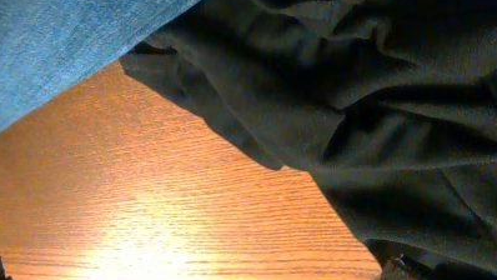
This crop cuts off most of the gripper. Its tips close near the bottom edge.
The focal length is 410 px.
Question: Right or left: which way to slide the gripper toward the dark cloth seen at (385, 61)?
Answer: right

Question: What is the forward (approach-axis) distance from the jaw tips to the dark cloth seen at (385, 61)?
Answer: 7.9 centimetres

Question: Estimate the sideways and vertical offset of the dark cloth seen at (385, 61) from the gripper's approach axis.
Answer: right by 7.2 centimetres; up by 3.0 centimetres

